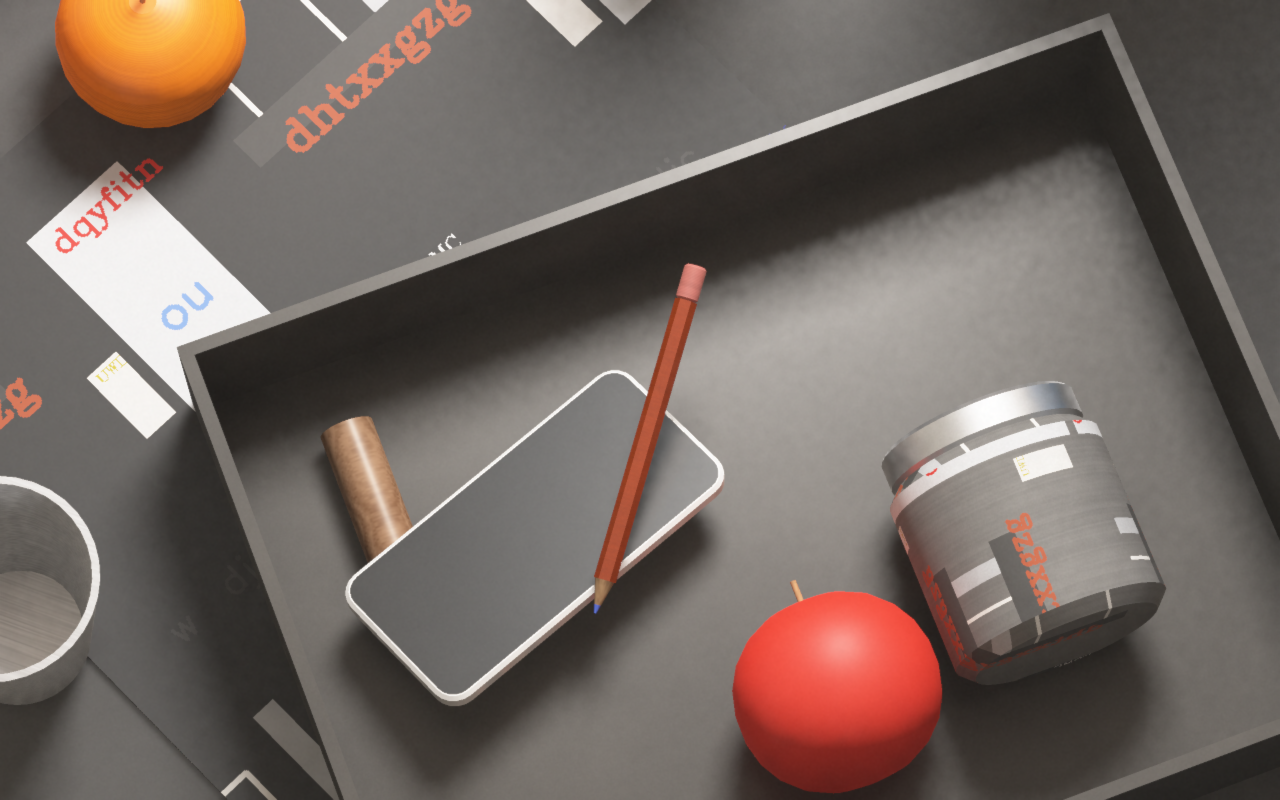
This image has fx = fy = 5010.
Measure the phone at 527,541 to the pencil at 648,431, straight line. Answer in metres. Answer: 0.07 metres
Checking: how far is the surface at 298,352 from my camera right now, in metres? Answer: 2.03 metres
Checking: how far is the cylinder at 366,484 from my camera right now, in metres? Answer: 2.02 metres
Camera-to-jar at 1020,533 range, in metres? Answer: 1.95 metres
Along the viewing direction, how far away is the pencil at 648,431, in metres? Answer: 1.99 metres
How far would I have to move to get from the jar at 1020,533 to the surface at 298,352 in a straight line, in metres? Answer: 0.31 metres
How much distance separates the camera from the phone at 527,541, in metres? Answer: 2.00 metres
